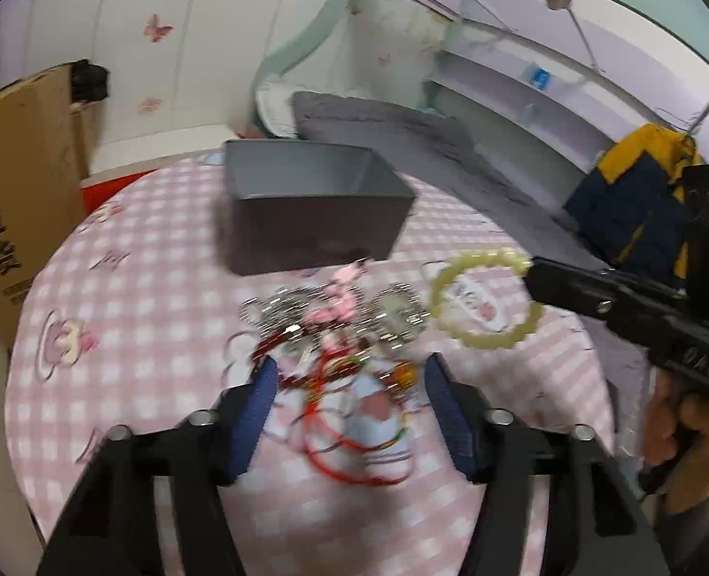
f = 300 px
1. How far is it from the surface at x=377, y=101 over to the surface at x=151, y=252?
1387 mm
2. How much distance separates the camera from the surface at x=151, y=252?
193 mm
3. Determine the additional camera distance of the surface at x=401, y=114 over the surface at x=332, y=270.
1050 mm
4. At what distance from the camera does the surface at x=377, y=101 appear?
1245 mm
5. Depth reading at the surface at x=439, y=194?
411 mm
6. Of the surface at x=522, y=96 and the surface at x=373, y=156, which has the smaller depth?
the surface at x=373, y=156
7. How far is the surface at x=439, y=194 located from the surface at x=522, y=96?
1441 mm
